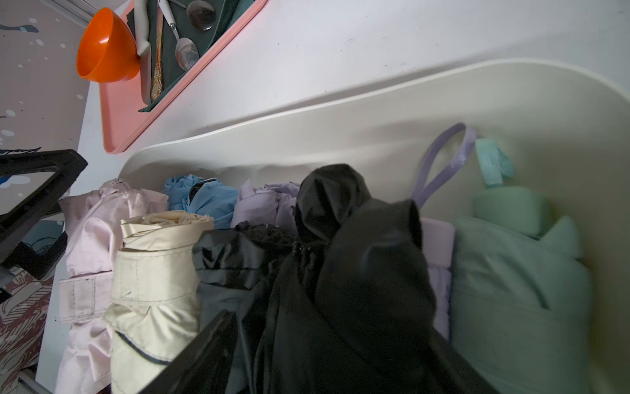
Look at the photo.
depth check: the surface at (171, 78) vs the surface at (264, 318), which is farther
The surface at (171, 78) is more distant.
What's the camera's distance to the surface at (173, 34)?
I'd estimate 352 millimeters.
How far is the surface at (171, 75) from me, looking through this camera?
337 millimeters, roughly.
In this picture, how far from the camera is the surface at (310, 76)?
I'd estimate 235 millimeters.
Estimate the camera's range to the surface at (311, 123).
I'd say 158 millimeters.
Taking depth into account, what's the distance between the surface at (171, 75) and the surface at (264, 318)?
Somewhere around 376 millimeters.
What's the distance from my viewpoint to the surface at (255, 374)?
104 millimeters or so.
